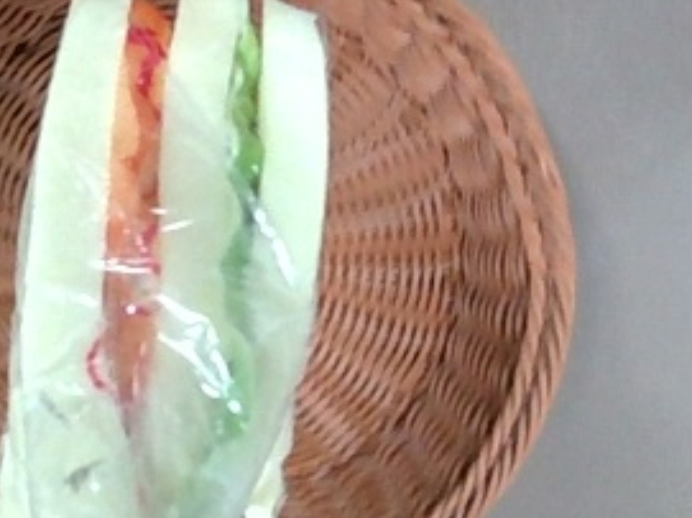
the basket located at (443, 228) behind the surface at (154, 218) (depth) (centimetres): 25
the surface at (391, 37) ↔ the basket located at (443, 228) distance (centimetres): 8
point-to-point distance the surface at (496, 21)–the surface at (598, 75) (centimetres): 4
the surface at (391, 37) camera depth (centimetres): 35
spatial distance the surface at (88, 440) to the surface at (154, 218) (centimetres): 3
